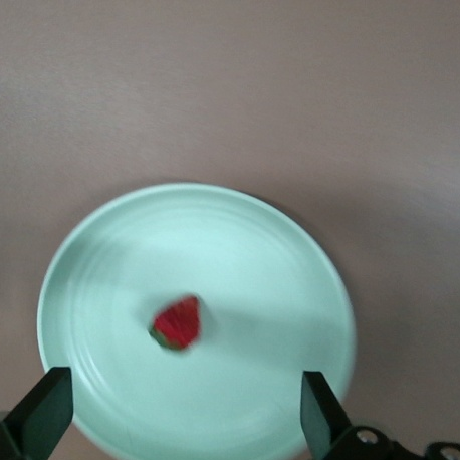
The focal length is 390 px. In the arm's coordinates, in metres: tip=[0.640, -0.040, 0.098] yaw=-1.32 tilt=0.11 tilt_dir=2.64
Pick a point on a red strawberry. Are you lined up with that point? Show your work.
Red strawberry: at (174, 330)
Going straight down, the gripper lands at: (207, 313)
Error right in the image ≈ -0.018 m
Error up in the image ≈ -0.003 m
Image right, in the arm's axes = (cos(yaw), sin(yaw)) = (cos(-1.32), sin(-1.32)) = (0.248, -0.969)
Image up, in the arm's axes = (-sin(yaw), cos(yaw)) = (0.969, 0.248)
Move = error right × image right + error up × image up = -0.018 × (0.248, -0.969) + (-0.003) × (0.969, 0.248) = (-0.007, 0.017) m
New position = tip + move = (0.640, -0.040) + (-0.007, 0.017) = (0.633, -0.023) m
Distance to move = √((-0.007)² + 0.017²) = 0.018 m
Lined up (within 0.02 m)? 0.018 < 0.02, so yes
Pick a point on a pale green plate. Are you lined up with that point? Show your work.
Pale green plate: at (210, 411)
Going straight down, the gripper lands at: (207, 313)
Error right in the image ≈ 0.001 m
Error up in the image ≈ -0.073 m
Image right, in the arm's axes = (cos(yaw), sin(yaw)) = (cos(-1.32), sin(-1.32)) = (0.248, -0.969)
Image up, in the arm's axes = (-sin(yaw), cos(yaw)) = (0.969, 0.248)
Move = error right × image right + error up × image up = 0.001 × (0.248, -0.969) + (-0.073) × (0.969, 0.248) = (-0.070, -0.019) m
New position = tip + move = (0.640, -0.040) + (-0.070, -0.019) = (0.570, -0.059) m
Distance to move = √((-0.070)² + (-0.019)²) = 0.073 m
Lined up (within 0.02 m)? 0.073 ≥ 0.02, so no
